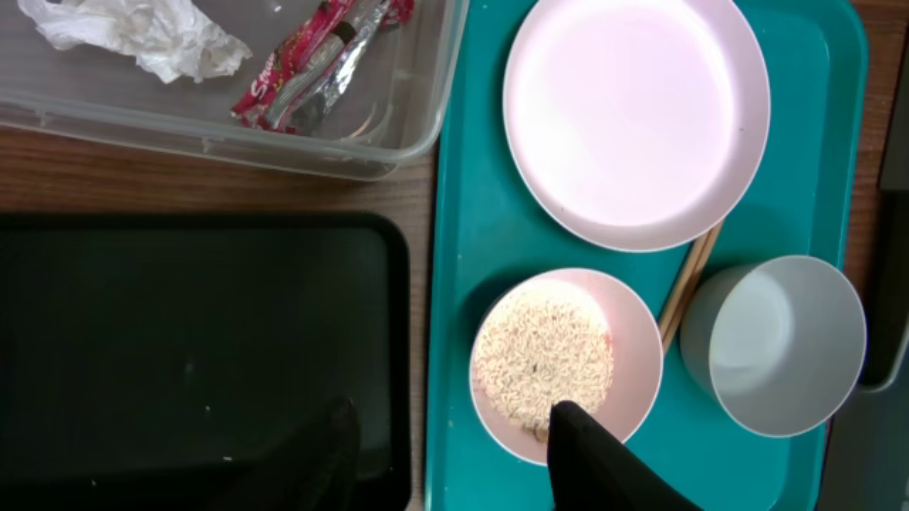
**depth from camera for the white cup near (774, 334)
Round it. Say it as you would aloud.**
Thirty-four centimetres.

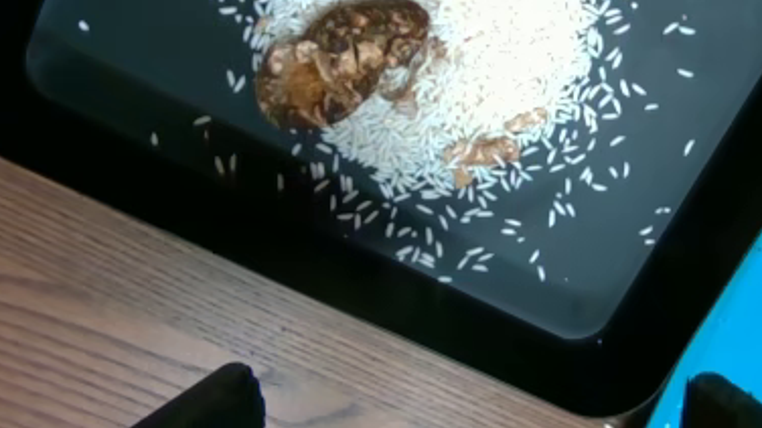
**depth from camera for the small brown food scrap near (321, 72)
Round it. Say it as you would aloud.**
Twenty-two centimetres.

